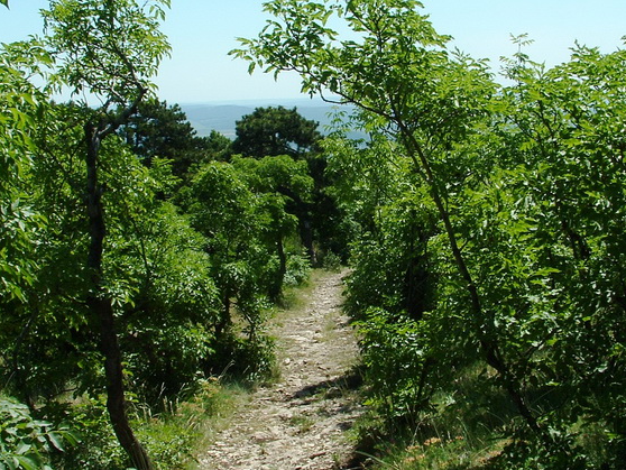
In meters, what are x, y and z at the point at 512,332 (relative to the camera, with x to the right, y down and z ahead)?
(1.74, 0.85, 5.07)

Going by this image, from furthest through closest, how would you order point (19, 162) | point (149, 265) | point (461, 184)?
point (149, 265) → point (461, 184) → point (19, 162)

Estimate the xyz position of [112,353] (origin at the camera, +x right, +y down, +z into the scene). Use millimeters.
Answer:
(-2508, 1483, 7315)

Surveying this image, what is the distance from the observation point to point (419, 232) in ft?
34.4

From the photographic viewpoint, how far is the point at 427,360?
287 inches

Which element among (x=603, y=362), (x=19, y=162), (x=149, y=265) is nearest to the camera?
(x=19, y=162)

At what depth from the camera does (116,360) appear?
7.29m

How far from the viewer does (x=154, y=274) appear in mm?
9208

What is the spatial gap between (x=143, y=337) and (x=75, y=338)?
1.36 m

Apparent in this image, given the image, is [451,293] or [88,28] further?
[88,28]

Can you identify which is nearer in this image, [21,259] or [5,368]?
[21,259]

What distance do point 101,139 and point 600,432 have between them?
21.2ft

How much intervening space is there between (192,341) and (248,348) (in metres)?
4.15

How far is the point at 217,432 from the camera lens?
1037cm

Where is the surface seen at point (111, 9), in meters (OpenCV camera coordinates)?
(-2.40, -2.69, 6.76)

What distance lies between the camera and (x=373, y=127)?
615cm

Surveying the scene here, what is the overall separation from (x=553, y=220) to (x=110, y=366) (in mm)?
5550

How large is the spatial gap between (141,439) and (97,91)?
15.4 ft

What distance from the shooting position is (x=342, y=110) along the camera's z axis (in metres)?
14.9

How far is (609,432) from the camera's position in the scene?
4.65 meters

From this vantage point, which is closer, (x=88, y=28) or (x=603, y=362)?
(x=603, y=362)

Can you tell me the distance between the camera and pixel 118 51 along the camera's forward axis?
691cm

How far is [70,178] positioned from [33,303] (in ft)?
6.93
